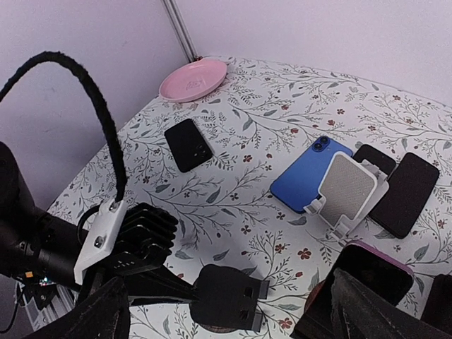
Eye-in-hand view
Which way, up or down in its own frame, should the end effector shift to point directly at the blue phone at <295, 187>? down
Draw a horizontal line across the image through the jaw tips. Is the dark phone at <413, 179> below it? no
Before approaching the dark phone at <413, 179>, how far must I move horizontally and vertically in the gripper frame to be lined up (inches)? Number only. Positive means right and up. [11.4, -2.1]
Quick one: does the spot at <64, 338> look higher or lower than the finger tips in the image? lower
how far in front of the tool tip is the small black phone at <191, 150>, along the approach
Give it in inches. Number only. 15.0
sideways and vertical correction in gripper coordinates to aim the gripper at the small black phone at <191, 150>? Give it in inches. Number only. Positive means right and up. [-2.8, -3.2]
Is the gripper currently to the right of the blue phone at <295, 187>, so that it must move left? no
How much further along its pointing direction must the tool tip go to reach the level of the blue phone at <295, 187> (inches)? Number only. 9.8
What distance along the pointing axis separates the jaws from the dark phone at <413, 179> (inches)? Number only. 7.7
